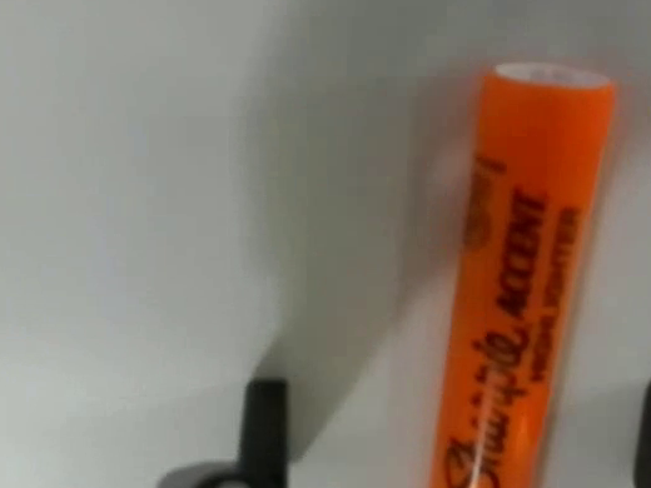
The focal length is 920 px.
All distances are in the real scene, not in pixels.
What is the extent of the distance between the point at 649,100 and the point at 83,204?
0.292 feet

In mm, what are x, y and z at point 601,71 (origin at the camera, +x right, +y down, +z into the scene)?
(41, -26, 143)

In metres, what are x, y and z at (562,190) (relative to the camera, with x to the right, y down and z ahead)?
(0.034, -0.007, 0.135)

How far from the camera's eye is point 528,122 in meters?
0.13

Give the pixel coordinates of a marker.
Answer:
[518,344]

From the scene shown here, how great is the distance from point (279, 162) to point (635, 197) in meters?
0.06

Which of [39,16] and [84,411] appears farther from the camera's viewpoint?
[84,411]

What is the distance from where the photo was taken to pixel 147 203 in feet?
0.48

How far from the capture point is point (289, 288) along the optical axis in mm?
153

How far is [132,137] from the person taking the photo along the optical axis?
14.3 centimetres

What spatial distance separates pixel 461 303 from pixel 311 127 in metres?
0.04

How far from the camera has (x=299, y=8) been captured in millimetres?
138

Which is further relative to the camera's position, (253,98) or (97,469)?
(97,469)

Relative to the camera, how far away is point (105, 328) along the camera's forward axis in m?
0.15

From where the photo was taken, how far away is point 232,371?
0.16 meters

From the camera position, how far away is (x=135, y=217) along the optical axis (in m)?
0.15

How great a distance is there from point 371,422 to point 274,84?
0.06m
